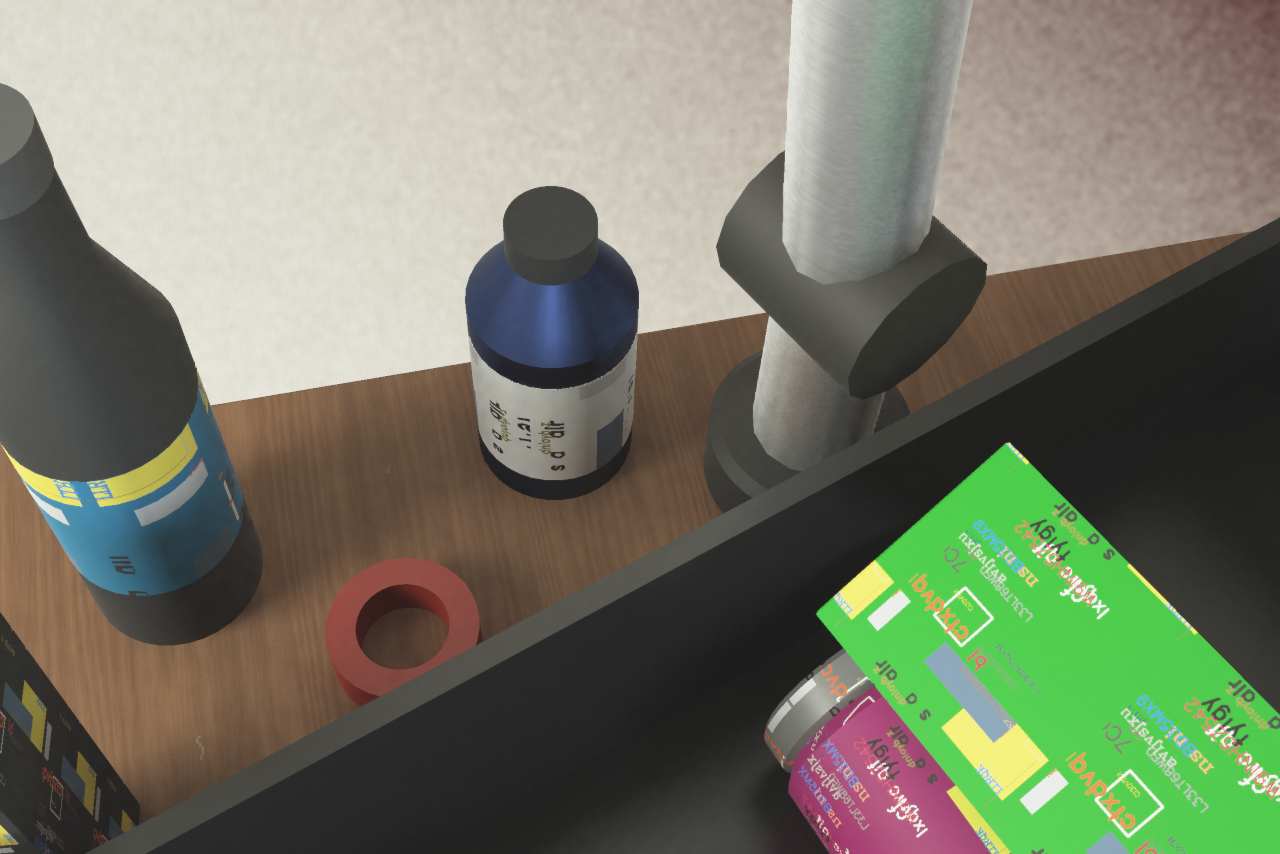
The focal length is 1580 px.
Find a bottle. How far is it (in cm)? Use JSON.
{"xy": [553, 348], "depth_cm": 51.1}
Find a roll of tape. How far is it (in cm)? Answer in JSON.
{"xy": [384, 598], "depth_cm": 55.2}
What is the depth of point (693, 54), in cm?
175.5
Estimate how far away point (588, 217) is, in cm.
49.8
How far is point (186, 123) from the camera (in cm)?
167.6
